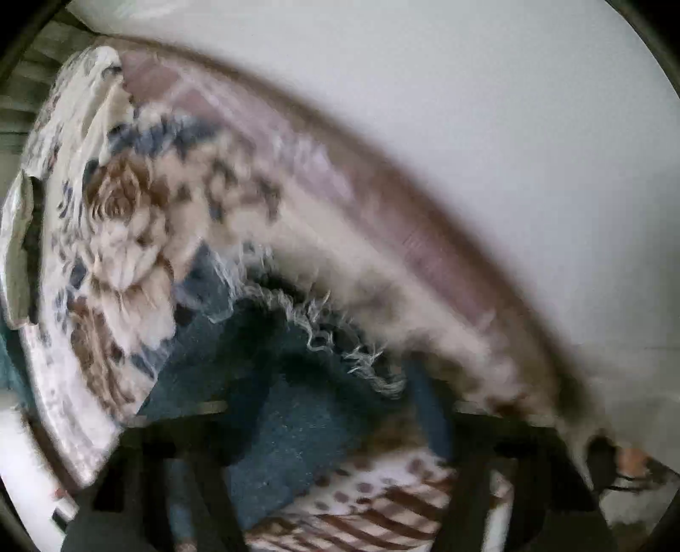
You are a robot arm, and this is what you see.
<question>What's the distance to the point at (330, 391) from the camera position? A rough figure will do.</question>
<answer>roughly 12 cm</answer>
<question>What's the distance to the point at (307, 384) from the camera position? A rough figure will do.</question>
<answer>roughly 12 cm</answer>
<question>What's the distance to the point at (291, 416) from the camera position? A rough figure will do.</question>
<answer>roughly 11 cm</answer>
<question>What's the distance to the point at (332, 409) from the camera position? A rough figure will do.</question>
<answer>roughly 11 cm</answer>
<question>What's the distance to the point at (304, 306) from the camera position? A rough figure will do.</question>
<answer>roughly 13 cm</answer>
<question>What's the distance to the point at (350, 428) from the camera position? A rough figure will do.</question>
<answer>roughly 12 cm</answer>
